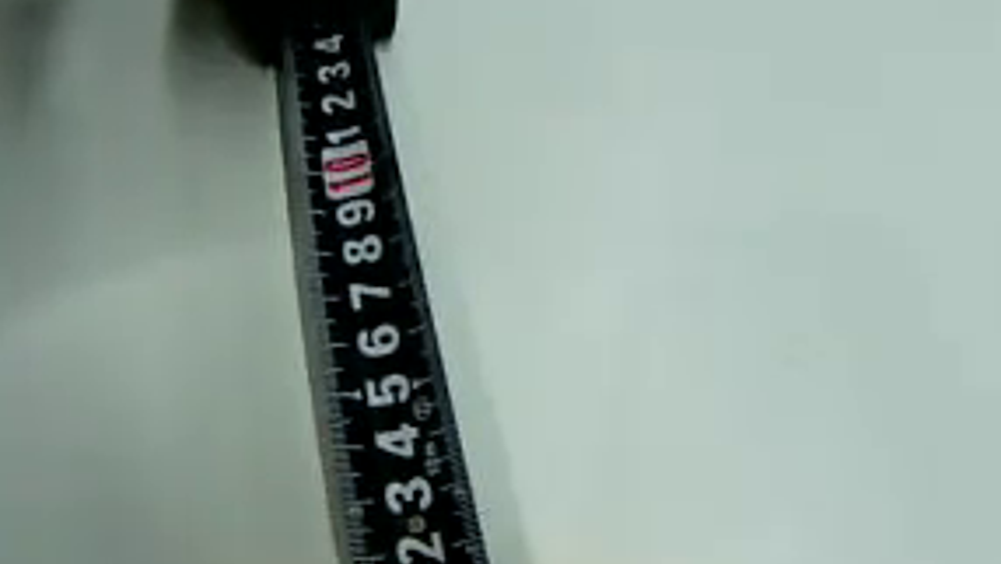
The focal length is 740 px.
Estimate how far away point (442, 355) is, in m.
0.151
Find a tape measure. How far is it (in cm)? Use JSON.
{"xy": [400, 485], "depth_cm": 12.2}
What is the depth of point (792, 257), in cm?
15.7
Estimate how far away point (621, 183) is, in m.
0.169
